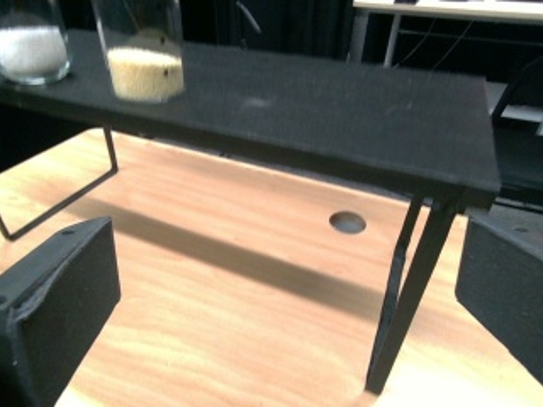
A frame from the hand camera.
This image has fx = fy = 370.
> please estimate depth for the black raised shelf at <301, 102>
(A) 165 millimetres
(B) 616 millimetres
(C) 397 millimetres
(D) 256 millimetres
D
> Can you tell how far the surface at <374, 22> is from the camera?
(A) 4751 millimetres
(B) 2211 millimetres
B
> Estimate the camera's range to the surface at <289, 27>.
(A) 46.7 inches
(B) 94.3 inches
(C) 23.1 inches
B
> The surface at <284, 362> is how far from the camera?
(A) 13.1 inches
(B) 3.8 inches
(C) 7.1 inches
A
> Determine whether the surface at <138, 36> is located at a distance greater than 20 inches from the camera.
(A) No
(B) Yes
A
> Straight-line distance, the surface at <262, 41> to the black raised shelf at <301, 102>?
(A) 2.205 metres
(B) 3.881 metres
A
